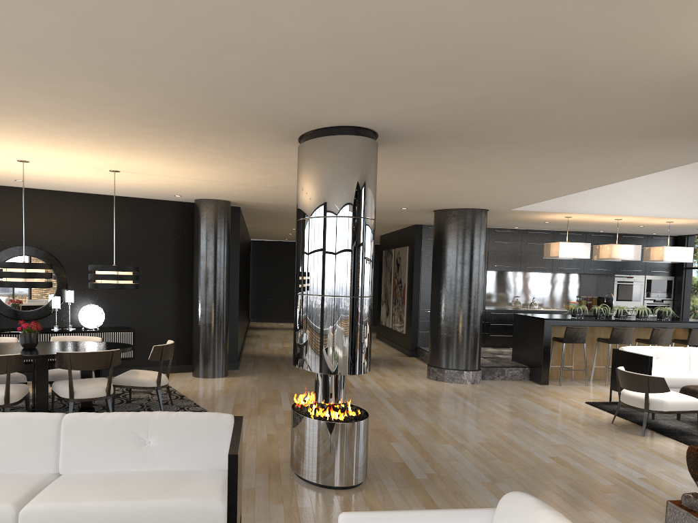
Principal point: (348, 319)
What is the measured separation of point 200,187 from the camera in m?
7.87

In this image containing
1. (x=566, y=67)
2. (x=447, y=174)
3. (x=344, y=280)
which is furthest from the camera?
(x=447, y=174)

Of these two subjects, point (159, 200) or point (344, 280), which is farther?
point (159, 200)

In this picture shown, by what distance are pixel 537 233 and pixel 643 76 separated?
9.79m

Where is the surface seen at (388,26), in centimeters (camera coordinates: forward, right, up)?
(263, 17, 128)

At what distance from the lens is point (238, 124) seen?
447 centimetres

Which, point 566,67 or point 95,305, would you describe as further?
point 95,305

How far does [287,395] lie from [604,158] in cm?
487

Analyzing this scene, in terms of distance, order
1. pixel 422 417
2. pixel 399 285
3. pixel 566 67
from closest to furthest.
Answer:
pixel 566 67 → pixel 422 417 → pixel 399 285

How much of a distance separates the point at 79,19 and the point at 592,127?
10.9 ft

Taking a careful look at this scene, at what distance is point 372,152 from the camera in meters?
4.51

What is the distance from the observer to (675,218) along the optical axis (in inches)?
388

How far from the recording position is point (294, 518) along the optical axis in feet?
13.3

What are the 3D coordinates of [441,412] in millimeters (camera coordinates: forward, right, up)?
(7412, 1138, -1149)

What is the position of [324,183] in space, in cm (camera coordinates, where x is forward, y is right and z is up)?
(449, -18, 101)

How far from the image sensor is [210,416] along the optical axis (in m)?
3.56

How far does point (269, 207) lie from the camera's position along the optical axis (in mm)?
9971

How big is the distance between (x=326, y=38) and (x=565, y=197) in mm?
7518

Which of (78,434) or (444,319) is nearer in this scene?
(78,434)

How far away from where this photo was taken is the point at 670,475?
5.21 meters

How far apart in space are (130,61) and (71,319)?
21.3ft

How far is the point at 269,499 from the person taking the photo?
438cm

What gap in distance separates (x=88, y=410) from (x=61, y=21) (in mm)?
4929
